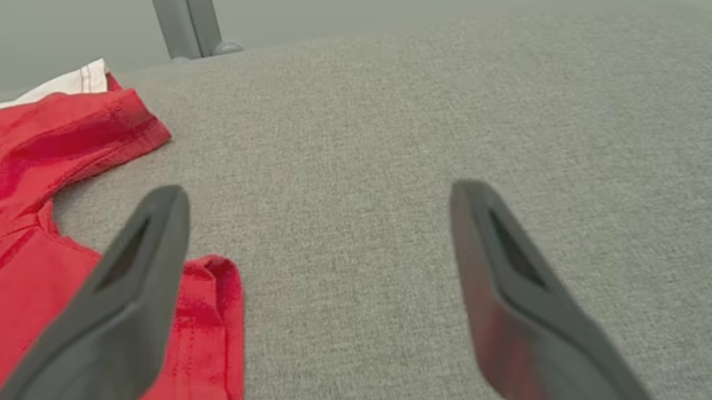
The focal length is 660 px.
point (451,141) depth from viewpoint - 0.330 meters
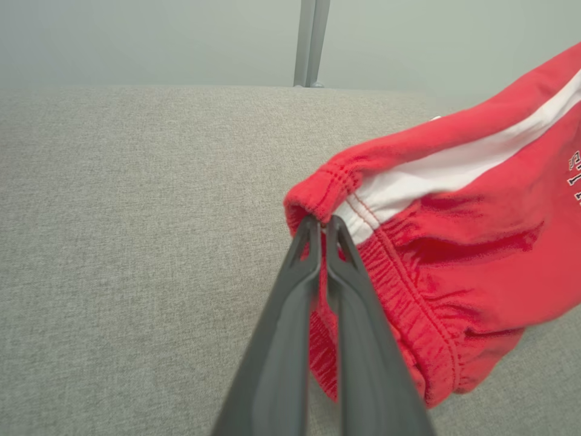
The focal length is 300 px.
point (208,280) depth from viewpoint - 0.181 meters
